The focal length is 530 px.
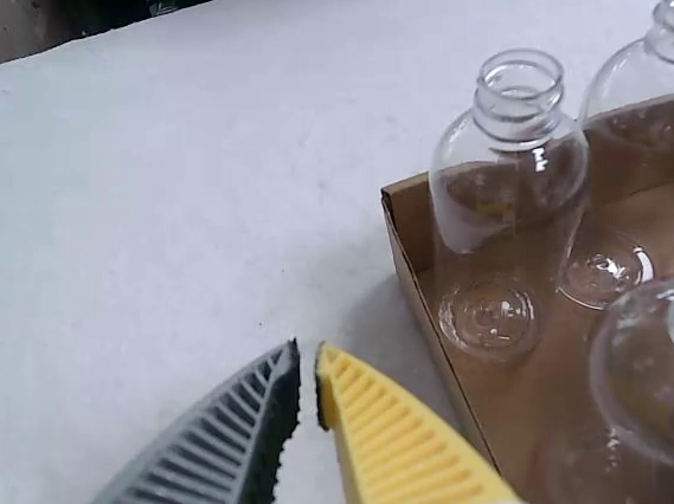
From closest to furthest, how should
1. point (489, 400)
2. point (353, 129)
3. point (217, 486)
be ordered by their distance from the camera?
point (217, 486) → point (489, 400) → point (353, 129)

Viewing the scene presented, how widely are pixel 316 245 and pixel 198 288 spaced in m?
0.063

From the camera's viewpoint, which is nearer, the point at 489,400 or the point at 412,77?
the point at 489,400

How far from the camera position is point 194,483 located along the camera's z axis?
8.8 cm

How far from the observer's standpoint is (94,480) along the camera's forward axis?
0.227 metres

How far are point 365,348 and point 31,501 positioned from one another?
0.155 m

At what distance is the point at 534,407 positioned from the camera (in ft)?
0.705

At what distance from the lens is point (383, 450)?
0.099 m

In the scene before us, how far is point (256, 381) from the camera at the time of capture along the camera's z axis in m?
0.121

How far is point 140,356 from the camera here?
0.252 m

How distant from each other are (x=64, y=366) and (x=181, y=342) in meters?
0.061

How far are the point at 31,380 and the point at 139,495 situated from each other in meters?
0.209

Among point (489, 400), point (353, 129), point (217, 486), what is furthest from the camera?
point (353, 129)

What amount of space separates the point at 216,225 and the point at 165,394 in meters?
0.096

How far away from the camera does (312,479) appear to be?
0.686ft

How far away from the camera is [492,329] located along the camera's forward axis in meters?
0.228

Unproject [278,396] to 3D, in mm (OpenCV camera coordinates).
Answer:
(-13, 32, 116)

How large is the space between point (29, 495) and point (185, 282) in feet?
0.371

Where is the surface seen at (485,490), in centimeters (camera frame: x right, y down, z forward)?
(2.4, 3.9, 8.7)

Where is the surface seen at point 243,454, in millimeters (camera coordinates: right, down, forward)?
(-17, 36, 95)

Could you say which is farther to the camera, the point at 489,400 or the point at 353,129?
the point at 353,129

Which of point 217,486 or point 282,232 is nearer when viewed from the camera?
point 217,486

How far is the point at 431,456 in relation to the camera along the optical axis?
0.096 metres
